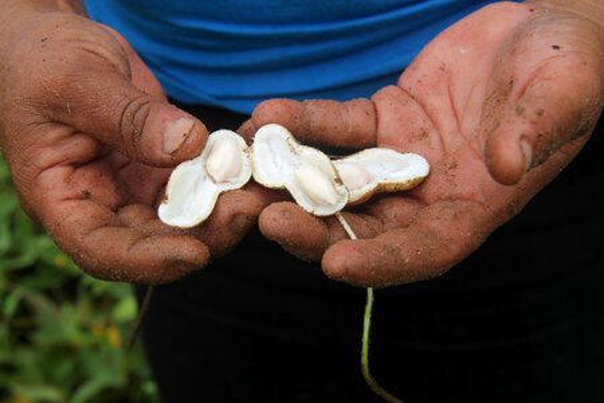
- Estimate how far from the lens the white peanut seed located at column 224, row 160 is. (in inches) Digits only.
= 16.4
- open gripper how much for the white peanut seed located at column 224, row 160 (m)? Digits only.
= 0.010
